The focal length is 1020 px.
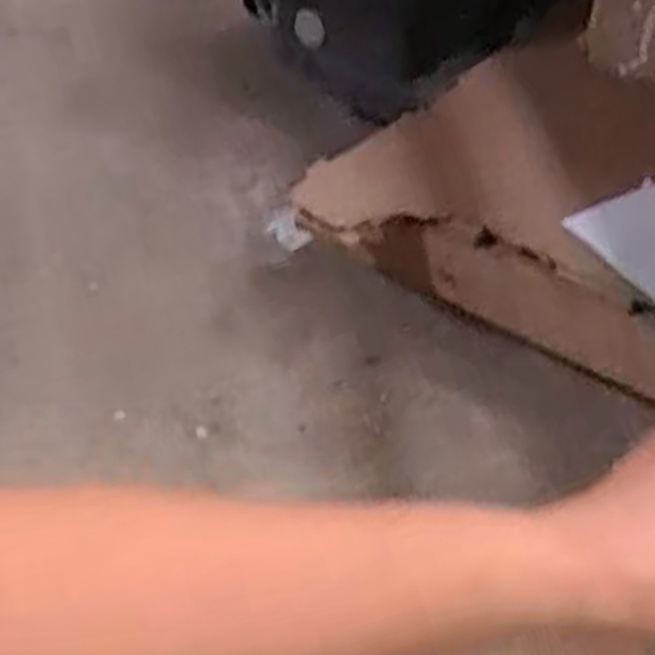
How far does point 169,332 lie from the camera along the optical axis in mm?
1244

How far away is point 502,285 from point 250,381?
1.075ft

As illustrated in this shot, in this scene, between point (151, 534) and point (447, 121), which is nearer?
point (151, 534)

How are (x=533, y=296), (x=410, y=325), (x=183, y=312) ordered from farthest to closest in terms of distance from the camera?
(x=183, y=312) > (x=410, y=325) > (x=533, y=296)

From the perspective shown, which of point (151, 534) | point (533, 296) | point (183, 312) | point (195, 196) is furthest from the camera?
point (195, 196)

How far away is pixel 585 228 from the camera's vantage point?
3.488ft

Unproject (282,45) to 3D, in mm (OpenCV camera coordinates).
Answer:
(-65, -413, 1460)

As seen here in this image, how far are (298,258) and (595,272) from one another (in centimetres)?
42.7

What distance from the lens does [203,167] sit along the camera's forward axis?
1.57 metres

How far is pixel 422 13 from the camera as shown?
1364 mm

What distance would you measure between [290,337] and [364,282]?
10.7cm

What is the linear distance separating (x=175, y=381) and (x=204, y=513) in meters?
0.91

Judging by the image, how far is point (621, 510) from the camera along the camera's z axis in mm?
325

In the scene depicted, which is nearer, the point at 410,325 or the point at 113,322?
the point at 410,325

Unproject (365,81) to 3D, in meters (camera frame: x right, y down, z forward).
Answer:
(0.055, -0.354, 1.442)

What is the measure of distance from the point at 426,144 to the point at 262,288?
276 mm

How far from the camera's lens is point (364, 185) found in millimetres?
1110

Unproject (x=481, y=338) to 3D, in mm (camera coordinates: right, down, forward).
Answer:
(162, 11, 1077)

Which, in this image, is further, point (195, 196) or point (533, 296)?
point (195, 196)

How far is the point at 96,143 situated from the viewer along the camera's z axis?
1640 millimetres

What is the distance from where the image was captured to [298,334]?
3.932 ft

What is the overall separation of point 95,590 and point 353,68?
4.088 feet

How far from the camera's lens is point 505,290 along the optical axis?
1.02m
